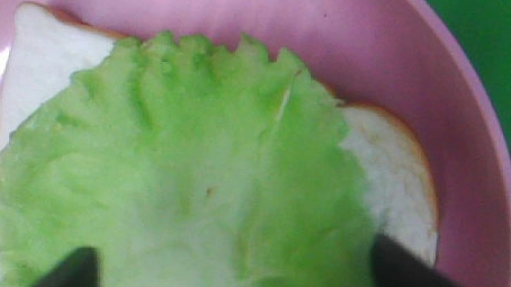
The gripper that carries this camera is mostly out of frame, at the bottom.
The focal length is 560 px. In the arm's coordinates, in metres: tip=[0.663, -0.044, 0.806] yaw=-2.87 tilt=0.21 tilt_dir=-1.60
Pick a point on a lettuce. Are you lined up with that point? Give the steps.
Lettuce: pixel (189, 178)
Going straight down, the gripper lands at: (212, 231)
Offset right in the picture ≈ -0.006 m
Offset up in the picture ≈ 0.014 m
Picture right, in the arm's axes = (cos(yaw), sin(yaw)) = (cos(-2.87), sin(-2.87)) = (-0.963, -0.268)
Picture up, in the arm's axes = (-sin(yaw), cos(yaw)) = (0.268, -0.963)
Move = offset right * picture right + offset up * picture up = -0.006 * (-0.963, -0.268) + 0.014 * (0.268, -0.963) = (0.010, -0.012) m
New position = tip + move = (0.663, -0.044) + (0.010, -0.012) = (0.673, -0.056) m
Distance to move = sqrt(0.010^2 + (-0.012)^2) = 0.016 m
Lined up (within 0.02 m)? 0.016 < 0.02, so yes
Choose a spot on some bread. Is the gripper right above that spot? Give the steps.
Bread: pixel (42, 55)
Going straight down, the gripper lands at: (212, 231)
Offset right in the picture ≈ -0.046 m
Offset up in the picture ≈ 0.047 m
Picture right, in the arm's axes = (cos(yaw), sin(yaw)) = (cos(-2.87), sin(-2.87)) = (-0.963, -0.268)
Picture up, in the arm's axes = (-sin(yaw), cos(yaw)) = (0.268, -0.963)
Move = offset right * picture right + offset up * picture up = -0.046 * (-0.963, -0.268) + 0.047 * (0.268, -0.963) = (0.057, -0.033) m
New position = tip + move = (0.663, -0.044) + (0.057, -0.033) = (0.720, -0.077) m
Distance to move = sqrt(0.057^2 + (-0.033)^2) = 0.066 m
Lined up (within 0.02 m)? 0.066 >= 0.02, so no
